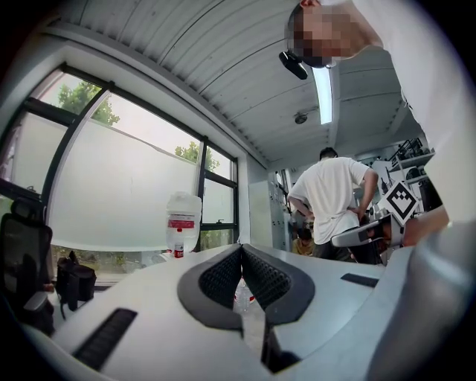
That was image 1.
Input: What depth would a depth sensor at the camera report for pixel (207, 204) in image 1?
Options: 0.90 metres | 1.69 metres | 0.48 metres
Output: 1.69 metres
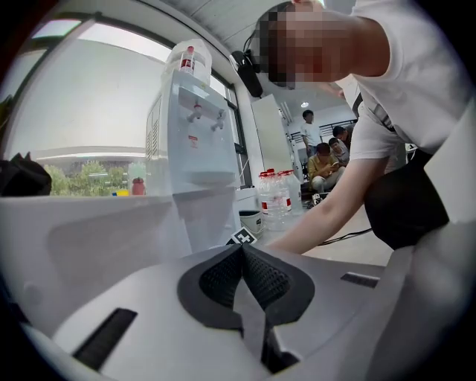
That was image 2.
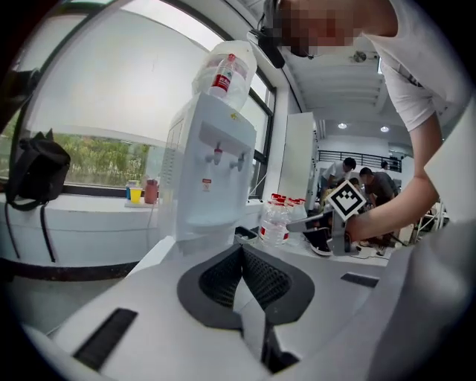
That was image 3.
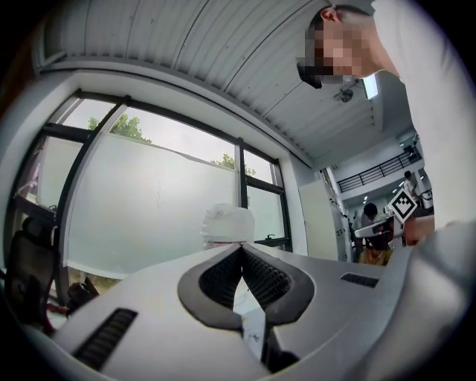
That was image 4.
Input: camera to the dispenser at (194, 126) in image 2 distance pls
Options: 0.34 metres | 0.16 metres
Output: 0.34 metres
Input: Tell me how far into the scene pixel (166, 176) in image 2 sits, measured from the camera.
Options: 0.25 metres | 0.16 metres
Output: 0.25 metres
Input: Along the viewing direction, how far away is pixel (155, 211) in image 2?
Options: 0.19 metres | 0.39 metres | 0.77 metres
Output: 0.19 metres
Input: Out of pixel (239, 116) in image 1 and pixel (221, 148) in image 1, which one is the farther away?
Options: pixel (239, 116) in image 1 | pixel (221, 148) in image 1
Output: pixel (221, 148) in image 1
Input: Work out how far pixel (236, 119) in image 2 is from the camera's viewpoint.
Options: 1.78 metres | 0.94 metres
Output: 1.78 metres
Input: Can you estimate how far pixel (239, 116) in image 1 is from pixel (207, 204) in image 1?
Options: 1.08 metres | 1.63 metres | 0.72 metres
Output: 1.63 metres
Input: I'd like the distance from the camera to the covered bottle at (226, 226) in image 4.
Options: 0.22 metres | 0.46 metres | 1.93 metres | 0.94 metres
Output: 0.46 metres
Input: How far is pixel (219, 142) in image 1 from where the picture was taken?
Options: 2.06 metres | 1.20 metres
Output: 2.06 metres
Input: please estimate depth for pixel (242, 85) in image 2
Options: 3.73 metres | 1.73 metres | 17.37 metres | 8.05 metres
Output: 1.73 metres
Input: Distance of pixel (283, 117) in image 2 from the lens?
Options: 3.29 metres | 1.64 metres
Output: 1.64 metres
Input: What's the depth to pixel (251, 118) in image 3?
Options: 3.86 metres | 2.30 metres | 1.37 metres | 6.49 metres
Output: 1.37 metres
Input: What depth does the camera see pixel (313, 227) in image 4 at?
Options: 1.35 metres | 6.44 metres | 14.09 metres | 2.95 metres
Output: 1.35 metres
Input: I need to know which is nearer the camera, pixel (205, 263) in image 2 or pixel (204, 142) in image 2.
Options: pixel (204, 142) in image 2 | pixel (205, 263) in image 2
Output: pixel (205, 263) in image 2
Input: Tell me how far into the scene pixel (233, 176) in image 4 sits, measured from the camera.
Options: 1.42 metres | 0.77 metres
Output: 1.42 metres
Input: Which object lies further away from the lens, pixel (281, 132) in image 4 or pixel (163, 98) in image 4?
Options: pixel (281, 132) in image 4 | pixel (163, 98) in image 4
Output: pixel (281, 132) in image 4
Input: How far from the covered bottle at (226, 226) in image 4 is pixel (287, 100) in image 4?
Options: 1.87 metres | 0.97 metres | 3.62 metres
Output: 1.87 metres
